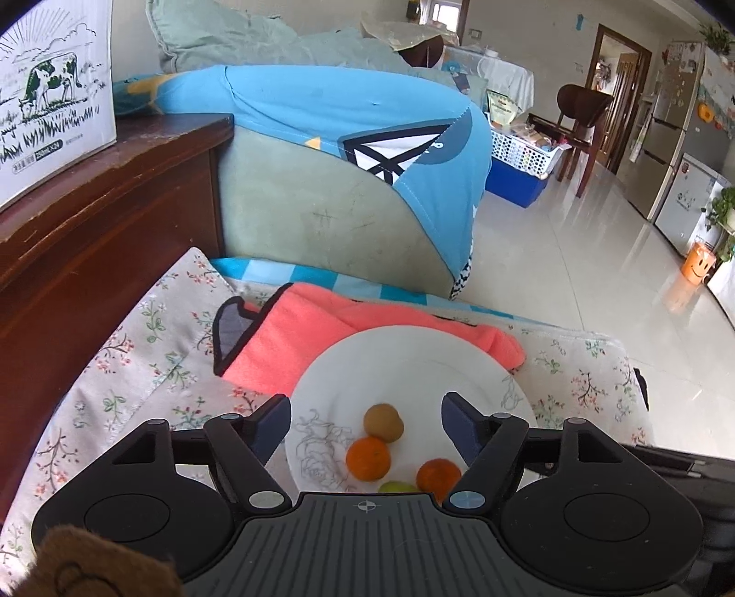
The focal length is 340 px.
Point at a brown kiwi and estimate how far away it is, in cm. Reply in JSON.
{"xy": [384, 423], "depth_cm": 23.5}
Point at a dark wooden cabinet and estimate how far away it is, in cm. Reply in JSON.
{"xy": [101, 202], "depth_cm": 19.5}
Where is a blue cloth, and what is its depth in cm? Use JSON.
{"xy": [349, 138], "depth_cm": 31.5}
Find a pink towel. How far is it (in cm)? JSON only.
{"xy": [294, 331], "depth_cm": 29.3}
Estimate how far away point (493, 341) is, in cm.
32.5
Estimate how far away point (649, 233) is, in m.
1.892
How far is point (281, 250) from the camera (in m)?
0.428
